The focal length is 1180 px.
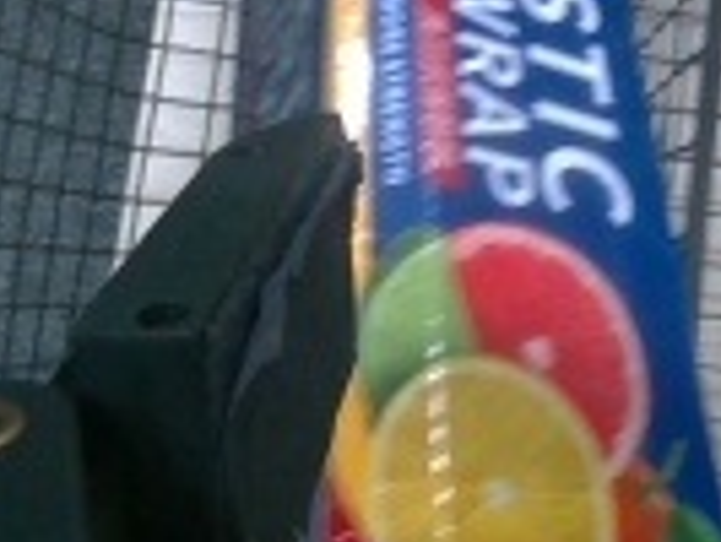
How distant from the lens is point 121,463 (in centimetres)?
7.4

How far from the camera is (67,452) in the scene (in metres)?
0.068

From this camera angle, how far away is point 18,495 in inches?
2.56

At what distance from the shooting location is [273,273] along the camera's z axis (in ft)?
0.266

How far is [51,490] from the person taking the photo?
0.215 feet

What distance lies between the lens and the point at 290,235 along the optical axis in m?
0.084
